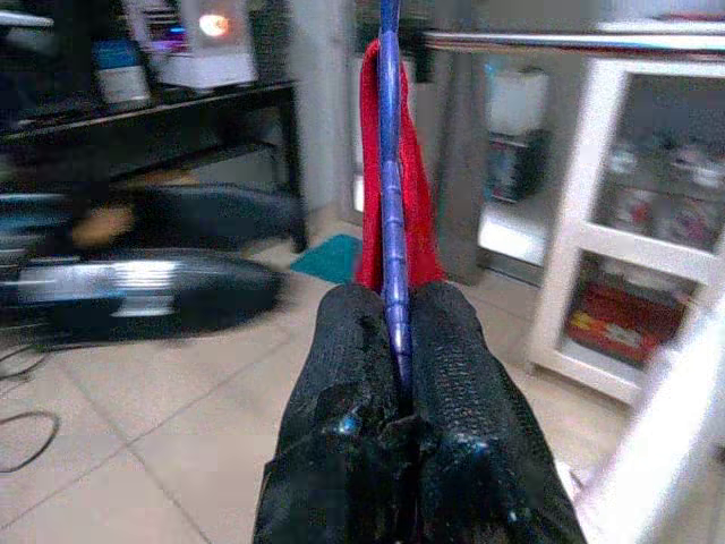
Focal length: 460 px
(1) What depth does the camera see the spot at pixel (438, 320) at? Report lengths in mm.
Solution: 77 millimetres
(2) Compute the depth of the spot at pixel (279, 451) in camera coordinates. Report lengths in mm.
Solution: 63 millimetres
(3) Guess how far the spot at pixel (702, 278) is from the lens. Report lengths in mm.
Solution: 879 millimetres
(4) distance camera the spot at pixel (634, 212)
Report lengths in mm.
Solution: 1024 millimetres
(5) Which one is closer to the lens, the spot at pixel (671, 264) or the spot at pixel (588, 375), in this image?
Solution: the spot at pixel (671, 264)
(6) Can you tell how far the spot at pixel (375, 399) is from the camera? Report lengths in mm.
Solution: 64 millimetres
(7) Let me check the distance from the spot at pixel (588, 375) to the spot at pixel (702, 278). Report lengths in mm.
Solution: 371 millimetres
